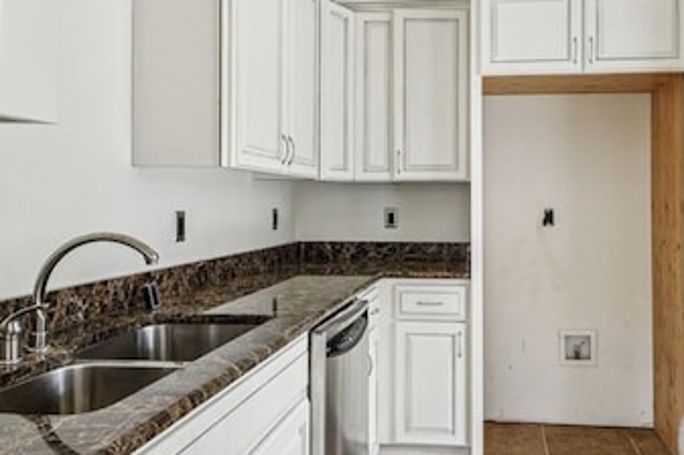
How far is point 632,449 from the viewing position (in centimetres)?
302

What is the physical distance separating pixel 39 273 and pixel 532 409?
2.86 meters

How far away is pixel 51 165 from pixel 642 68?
7.99ft

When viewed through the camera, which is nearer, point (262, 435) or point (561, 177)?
point (262, 435)

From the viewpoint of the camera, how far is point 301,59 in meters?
2.76

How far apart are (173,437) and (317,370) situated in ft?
2.62

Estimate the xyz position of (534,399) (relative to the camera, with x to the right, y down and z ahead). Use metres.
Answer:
(1.19, 1.05, 3.51)

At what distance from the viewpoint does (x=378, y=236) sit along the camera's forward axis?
3583 mm

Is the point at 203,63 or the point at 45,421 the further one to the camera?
the point at 203,63

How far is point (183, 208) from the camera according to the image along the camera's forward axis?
8.05ft

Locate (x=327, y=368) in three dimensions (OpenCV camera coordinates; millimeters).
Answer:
(-30, 452, 1961)

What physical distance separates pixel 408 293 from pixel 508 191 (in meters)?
1.02

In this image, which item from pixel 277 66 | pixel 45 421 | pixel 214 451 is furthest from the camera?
pixel 277 66

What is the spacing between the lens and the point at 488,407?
3577 millimetres

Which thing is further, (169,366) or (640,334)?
(640,334)

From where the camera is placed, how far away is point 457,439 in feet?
9.66

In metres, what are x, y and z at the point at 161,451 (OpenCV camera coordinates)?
(-0.30, 0.38, 1.10)

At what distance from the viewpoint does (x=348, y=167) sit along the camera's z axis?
10.5 feet

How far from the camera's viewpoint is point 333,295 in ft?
7.36

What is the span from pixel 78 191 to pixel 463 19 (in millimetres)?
2110

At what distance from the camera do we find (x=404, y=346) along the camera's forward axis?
2.98 metres

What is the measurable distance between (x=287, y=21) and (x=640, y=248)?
7.77 ft

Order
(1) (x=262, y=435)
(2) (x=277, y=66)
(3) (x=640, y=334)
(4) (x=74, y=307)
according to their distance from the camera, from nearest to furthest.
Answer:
1. (1) (x=262, y=435)
2. (4) (x=74, y=307)
3. (2) (x=277, y=66)
4. (3) (x=640, y=334)
